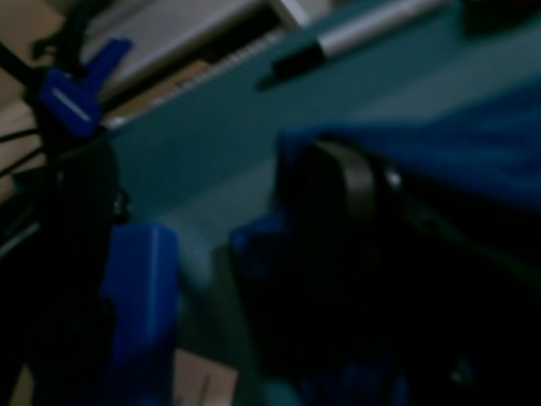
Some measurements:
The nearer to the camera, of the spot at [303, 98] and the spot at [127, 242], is the spot at [127, 242].
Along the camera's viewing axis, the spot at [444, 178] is 21.4 cm out.
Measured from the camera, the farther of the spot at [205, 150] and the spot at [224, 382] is the spot at [205, 150].
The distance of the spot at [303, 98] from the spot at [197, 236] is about 13.8 cm.
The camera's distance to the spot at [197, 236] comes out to 27.2 cm.
